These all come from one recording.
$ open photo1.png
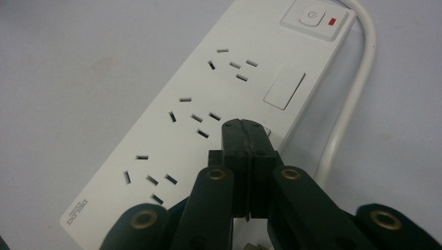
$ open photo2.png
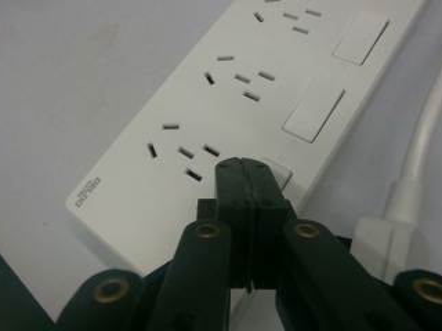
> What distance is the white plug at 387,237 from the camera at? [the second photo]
93 mm
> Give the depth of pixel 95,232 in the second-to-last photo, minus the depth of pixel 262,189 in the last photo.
39 mm
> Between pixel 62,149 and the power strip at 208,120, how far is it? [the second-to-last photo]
125 mm
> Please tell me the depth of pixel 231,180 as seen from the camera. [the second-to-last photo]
69 mm
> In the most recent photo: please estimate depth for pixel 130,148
135 mm
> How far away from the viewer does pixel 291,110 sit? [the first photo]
132 mm
